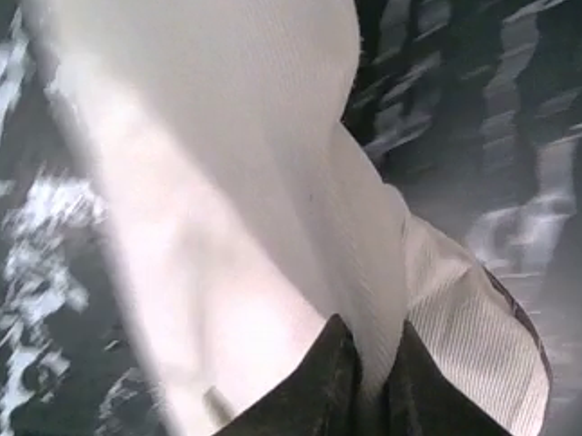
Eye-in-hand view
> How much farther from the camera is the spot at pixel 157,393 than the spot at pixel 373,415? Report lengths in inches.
5.0 inches
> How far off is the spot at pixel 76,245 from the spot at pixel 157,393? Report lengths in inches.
2.3 inches
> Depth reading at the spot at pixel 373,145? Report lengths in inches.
8.2 inches
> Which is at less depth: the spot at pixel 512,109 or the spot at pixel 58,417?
the spot at pixel 512,109
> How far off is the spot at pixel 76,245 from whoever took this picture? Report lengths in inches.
8.7 inches
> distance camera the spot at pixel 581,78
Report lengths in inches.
7.9 inches
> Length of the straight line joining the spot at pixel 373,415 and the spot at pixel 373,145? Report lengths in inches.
4.3 inches
